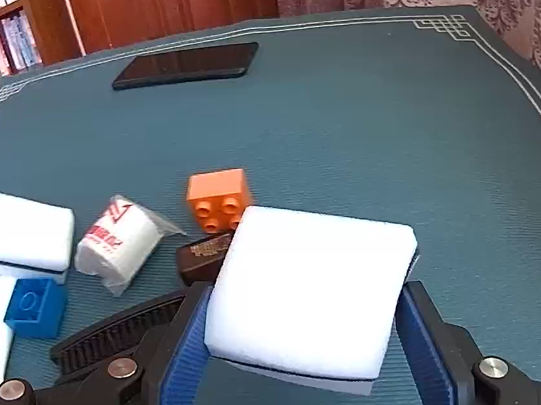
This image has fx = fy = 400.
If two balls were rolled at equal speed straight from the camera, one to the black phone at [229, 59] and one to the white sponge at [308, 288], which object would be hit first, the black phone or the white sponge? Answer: the white sponge
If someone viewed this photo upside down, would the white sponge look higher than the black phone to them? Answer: yes
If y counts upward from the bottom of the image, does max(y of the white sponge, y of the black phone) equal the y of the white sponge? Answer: no
